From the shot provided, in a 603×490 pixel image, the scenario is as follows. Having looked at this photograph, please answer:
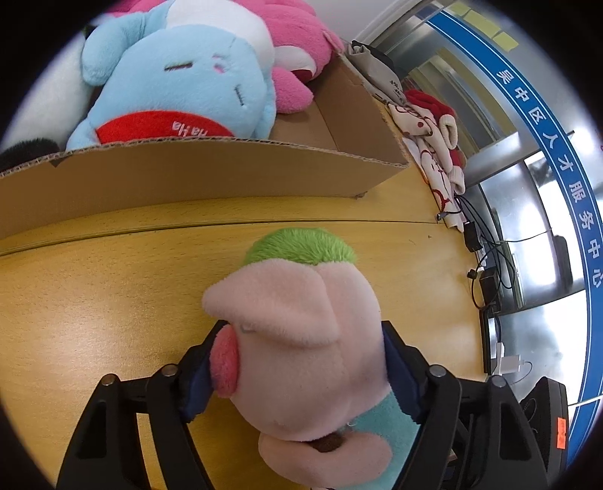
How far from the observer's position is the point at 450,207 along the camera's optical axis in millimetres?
409

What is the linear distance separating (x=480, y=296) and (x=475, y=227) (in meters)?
0.169

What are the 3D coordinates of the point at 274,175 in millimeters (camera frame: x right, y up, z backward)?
(-19, 58, -148)

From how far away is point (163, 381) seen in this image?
6.5 cm

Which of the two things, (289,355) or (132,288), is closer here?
(289,355)

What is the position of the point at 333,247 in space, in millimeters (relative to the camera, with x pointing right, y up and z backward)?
(14, 6, -107)

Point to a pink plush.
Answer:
[294,53]

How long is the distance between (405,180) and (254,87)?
33.0cm

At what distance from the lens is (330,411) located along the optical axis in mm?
77

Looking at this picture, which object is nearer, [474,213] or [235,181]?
[235,181]

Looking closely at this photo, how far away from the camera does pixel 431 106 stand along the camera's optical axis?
418 millimetres

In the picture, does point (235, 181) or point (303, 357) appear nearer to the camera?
point (303, 357)

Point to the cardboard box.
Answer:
(211, 173)

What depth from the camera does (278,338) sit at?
3.22 inches

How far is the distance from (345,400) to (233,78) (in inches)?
6.40

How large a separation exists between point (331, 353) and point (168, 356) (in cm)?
10.5

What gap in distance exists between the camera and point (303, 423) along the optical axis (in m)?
0.075

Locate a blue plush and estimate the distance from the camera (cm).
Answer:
(181,87), 7.5 cm

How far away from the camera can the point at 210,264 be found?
15.3 cm

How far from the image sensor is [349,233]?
23.9cm
